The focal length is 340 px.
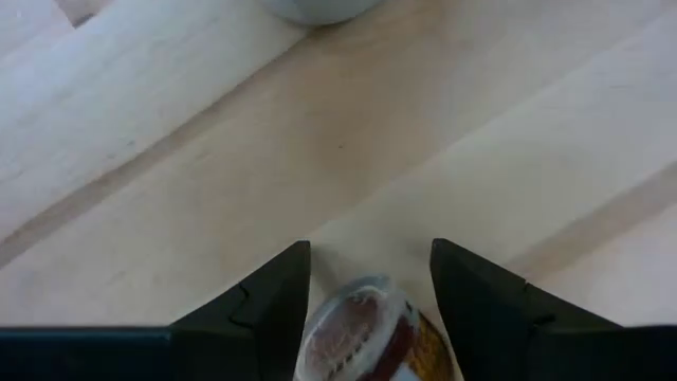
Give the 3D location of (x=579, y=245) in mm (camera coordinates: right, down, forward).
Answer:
(79, 17, 112)

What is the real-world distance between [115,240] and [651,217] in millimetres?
174

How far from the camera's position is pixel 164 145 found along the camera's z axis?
10.3 cm

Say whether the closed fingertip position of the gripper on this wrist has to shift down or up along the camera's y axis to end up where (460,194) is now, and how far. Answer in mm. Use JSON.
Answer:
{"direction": "up", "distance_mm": 19}

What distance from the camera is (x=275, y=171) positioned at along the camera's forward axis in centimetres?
10.6

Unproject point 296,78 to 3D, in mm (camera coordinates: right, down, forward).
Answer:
(-13, -34, 101)

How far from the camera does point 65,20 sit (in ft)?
0.317

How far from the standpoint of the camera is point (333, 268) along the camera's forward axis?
0.111 m

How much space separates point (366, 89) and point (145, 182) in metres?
0.073

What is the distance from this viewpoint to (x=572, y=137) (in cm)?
10.6

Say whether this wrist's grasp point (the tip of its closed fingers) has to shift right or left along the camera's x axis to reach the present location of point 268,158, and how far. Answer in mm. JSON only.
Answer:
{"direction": "left", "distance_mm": 33}

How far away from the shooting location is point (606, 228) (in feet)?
0.367

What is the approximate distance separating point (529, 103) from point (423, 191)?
0.137 feet

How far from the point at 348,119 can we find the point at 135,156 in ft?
0.216

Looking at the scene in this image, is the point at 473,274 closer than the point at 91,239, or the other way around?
the point at 473,274

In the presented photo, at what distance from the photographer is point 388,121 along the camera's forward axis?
104 millimetres

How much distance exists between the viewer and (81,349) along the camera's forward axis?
0.036m

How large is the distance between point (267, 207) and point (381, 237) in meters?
0.037

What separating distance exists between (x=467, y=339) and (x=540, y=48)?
0.086 m

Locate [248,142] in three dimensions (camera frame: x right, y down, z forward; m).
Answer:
(-0.028, -0.016, 0.104)

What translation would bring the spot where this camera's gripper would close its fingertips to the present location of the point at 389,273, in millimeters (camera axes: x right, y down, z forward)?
(6, 7, 3)

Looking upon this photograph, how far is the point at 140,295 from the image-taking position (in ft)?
0.365

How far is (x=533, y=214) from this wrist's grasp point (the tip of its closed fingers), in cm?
5.4

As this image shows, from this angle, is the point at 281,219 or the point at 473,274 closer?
the point at 473,274

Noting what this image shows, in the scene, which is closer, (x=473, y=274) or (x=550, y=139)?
(x=473, y=274)
